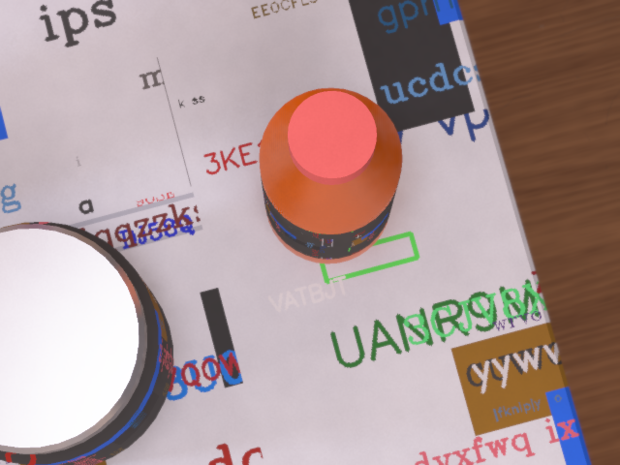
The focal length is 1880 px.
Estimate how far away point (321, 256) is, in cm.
74.6
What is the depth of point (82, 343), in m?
0.66
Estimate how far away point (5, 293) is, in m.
0.66
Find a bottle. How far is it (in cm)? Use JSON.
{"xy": [329, 173], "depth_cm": 63.2}
